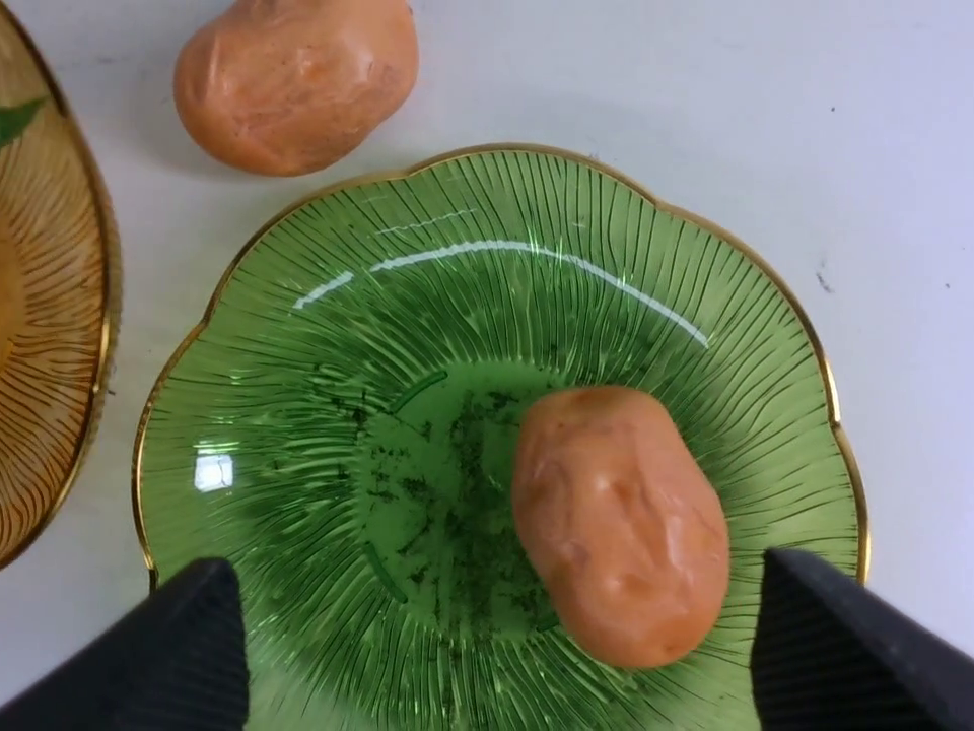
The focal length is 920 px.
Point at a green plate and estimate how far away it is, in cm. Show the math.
Pixel: (479, 280)
Edge pixels: (137, 438), (844, 438)
Size in the image = 844 - 137 = 707 px
Physical size ~ 24.4 cm
Depth = focal length * physical size / size in the image = 920 * 24.4 / 707 = 31.8 cm
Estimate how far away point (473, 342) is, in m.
0.358
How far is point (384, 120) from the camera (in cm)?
37.4
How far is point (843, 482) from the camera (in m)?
0.303
